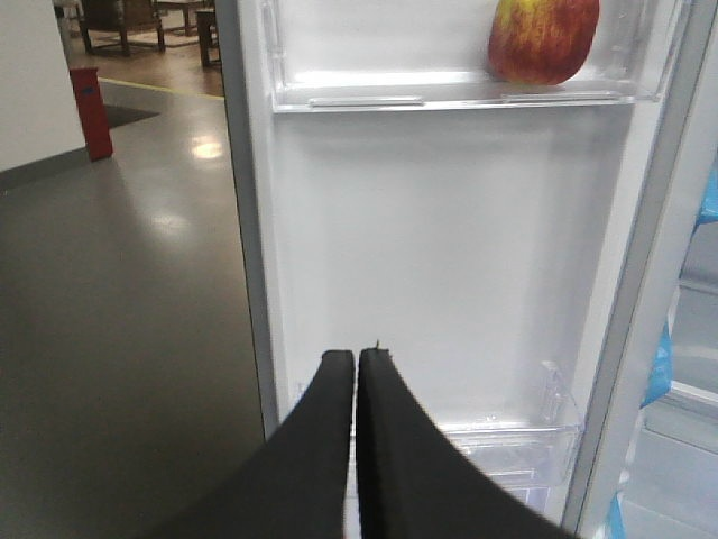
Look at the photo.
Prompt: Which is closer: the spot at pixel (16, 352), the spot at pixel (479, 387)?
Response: spot at pixel (479, 387)

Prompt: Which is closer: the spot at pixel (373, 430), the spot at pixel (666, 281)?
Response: spot at pixel (373, 430)

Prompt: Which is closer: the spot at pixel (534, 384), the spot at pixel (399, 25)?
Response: spot at pixel (399, 25)

